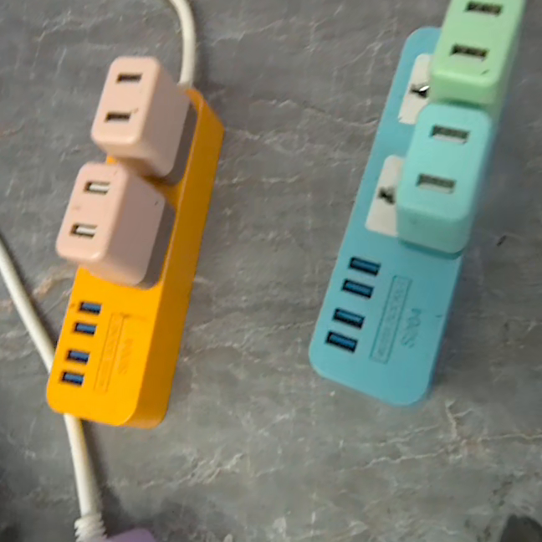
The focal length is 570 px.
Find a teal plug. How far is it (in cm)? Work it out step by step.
Position in the image: (451, 145)
Endpoints: (403, 166), (481, 185)
Size in the image = sqrt((481 - 403)**2 + (185 - 166)**2) = 80 px
Real size ~ 2.6 cm
Depth = focal length * real size / size in the image = 570 * 2.6 / 80 = 18.5 cm
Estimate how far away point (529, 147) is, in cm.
26.5
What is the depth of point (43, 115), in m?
0.360
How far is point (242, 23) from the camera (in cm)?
33.6
